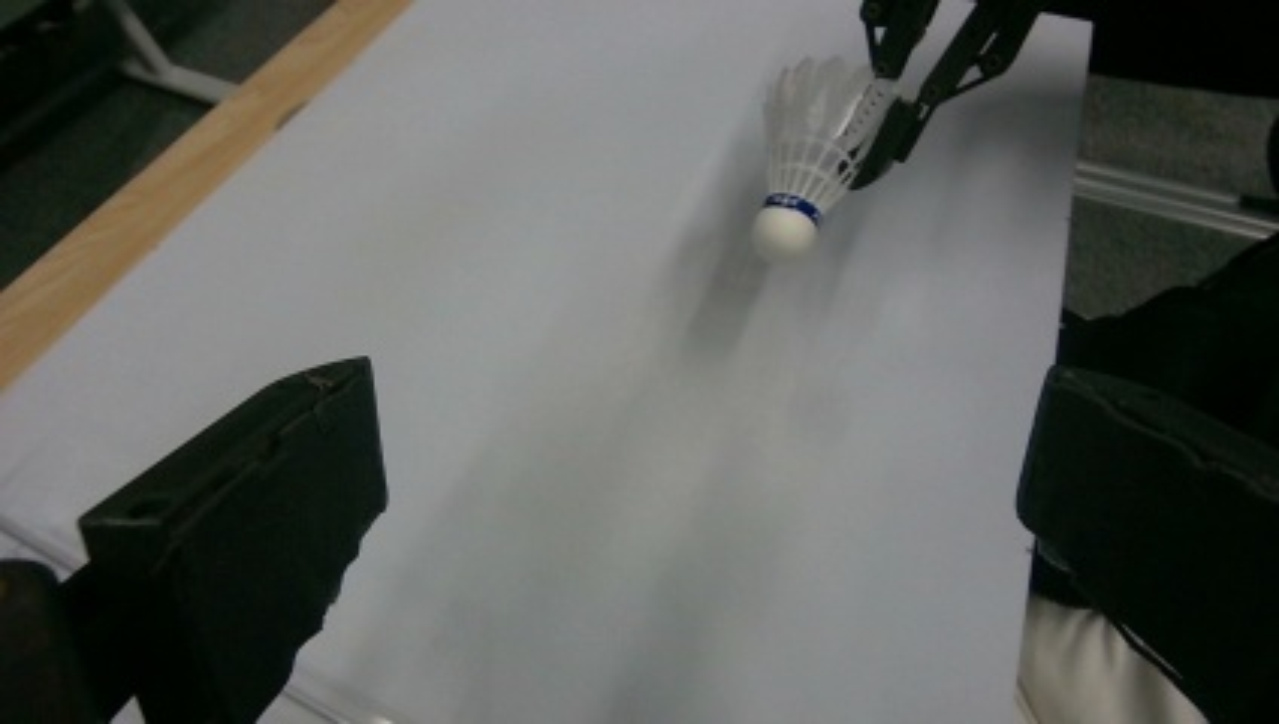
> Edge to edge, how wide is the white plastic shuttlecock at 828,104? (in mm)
around 40 mm
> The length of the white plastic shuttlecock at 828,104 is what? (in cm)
around 8.8 cm
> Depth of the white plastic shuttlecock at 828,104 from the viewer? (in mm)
around 273 mm
